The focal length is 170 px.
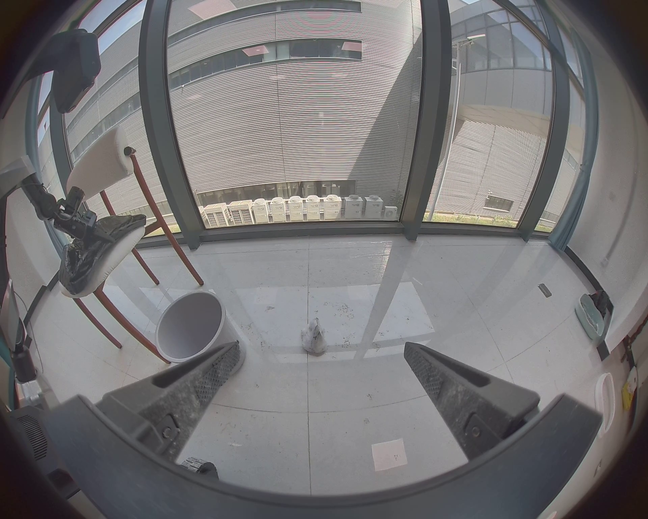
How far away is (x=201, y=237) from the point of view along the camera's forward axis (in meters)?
1.06

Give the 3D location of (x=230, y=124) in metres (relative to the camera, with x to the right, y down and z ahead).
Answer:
(-0.517, -0.755, 0.744)

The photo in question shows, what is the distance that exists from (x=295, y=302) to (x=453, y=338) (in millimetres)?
683

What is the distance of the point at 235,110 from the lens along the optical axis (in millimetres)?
701

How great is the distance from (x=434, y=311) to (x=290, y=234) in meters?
0.91

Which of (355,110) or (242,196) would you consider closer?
(355,110)

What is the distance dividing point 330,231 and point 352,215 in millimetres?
194

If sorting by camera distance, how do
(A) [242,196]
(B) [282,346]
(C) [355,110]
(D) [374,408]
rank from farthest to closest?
(A) [242,196] > (C) [355,110] > (B) [282,346] > (D) [374,408]

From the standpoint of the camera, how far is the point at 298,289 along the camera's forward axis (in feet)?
2.60

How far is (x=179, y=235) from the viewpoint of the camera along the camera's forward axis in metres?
1.08

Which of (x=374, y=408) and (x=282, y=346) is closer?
(x=374, y=408)

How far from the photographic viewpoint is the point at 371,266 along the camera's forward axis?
0.90 meters

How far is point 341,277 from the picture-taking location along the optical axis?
0.84m

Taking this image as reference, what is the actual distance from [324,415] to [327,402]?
0.134ft

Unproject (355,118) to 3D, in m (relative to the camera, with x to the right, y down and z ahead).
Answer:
(0.174, -0.762, 0.772)

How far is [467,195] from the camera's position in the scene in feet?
3.40

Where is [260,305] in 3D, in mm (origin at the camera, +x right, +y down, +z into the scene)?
(-273, 193, 723)

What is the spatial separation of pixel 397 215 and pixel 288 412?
1234 millimetres

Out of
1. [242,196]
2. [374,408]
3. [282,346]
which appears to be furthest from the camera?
[242,196]

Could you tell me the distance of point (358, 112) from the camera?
751mm

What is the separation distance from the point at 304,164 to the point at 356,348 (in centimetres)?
96.0

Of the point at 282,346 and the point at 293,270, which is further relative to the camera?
the point at 293,270

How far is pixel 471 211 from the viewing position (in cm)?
111.5
